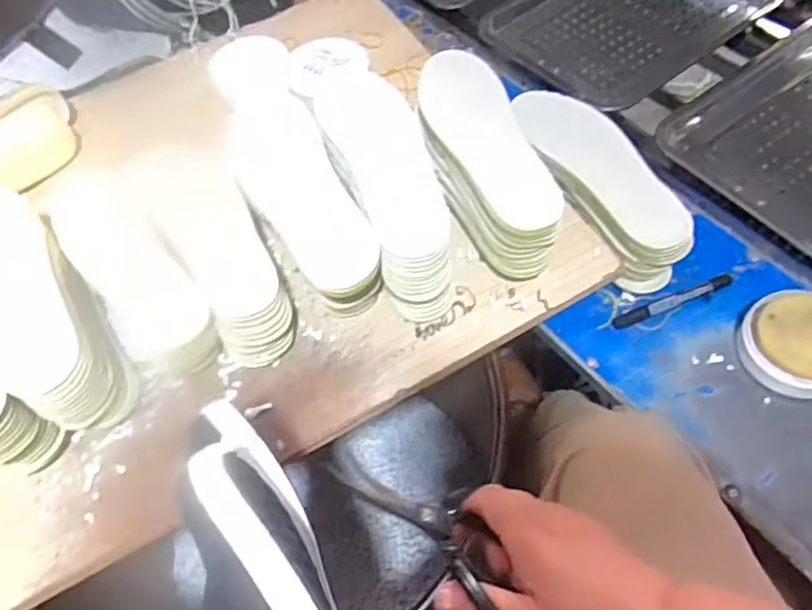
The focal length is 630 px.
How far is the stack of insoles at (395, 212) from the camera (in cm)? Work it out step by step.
Edges: (348, 72), (445, 315)
Actual span parallel to the image plane ≈ 27.3 cm
Span in pixels = √((445 - 348)² + (315 - 72)²) = 262 px
Distance = focal length × actual span / span in pixels = 630 × 27.3 / 262 = 65.6 cm
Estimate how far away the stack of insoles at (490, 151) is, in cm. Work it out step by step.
Edges: (428, 59), (545, 268)
Actual span parallel to the image plane ≈ 25.6 cm
Span in pixels = √((545 - 428)² + (268 - 59)²) = 240 px
Distance = focal length × actual span / span in pixels = 630 × 25.6 / 240 = 67.2 cm
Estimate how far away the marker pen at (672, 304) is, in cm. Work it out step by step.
Edges: (611, 324), (733, 279)
Actual span parallel to the image plane ≈ 13.9 cm
Span in pixels = √((733 - 611)² + (324 - 279)²) = 130 px
Distance = focal length × actual span / span in pixels = 630 × 13.9 / 130 = 67.4 cm
